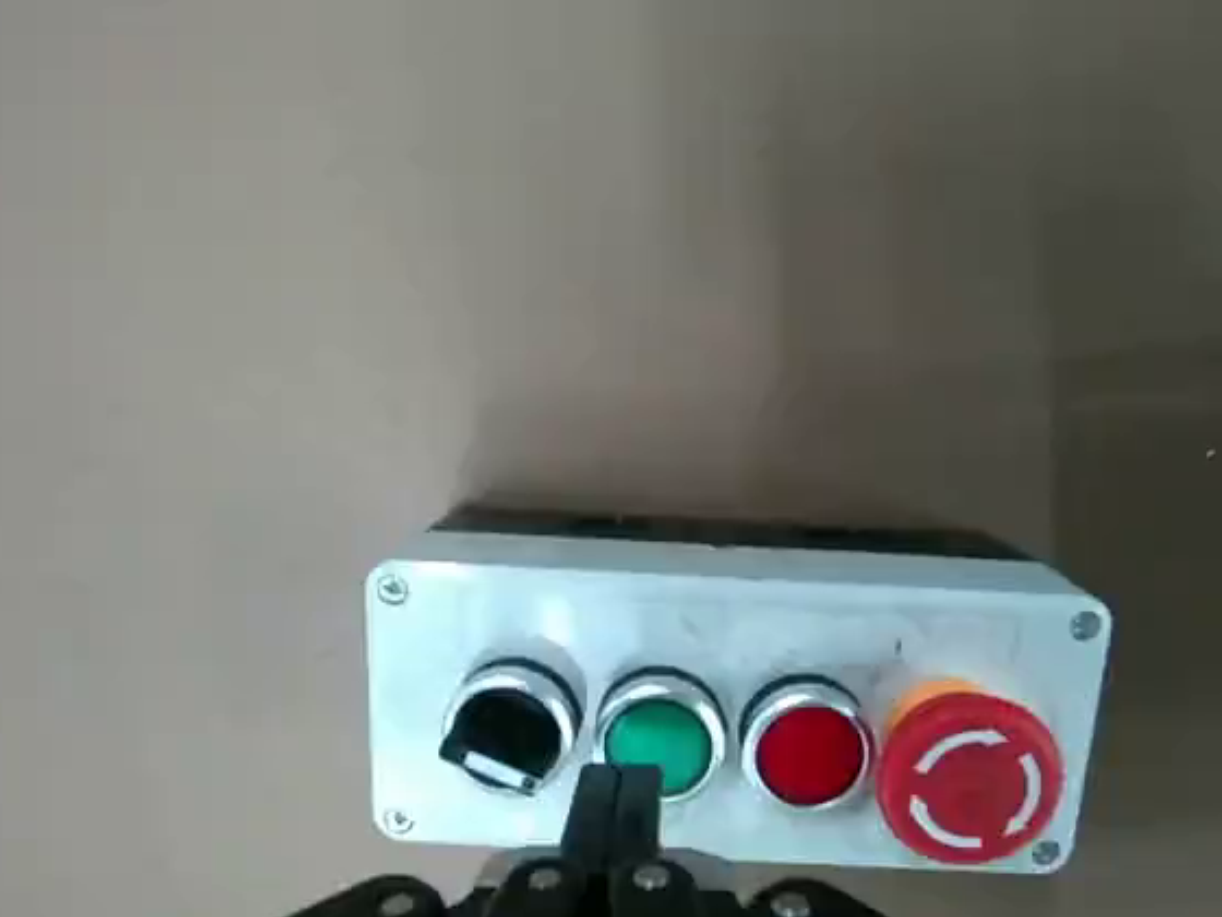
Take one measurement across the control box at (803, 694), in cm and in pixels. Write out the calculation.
Actual span ≈ 16.7 cm
Opposite edges: (370, 675), (1096, 707)
Apparent span = √((1096 - 370)² + (707 - 675)²) = 727 px
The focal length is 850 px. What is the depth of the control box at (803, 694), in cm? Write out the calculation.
Distance = focal length · actual span / apparent span = 850 · 16.7 / 727 = 19.5 cm
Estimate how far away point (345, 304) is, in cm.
24.0
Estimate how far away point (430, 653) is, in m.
0.193
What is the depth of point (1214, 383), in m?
0.243
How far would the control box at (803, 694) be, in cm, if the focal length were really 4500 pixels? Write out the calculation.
Distance = focal length · actual span / apparent span = 4500 · 16.7 / 727 = 103.4 cm
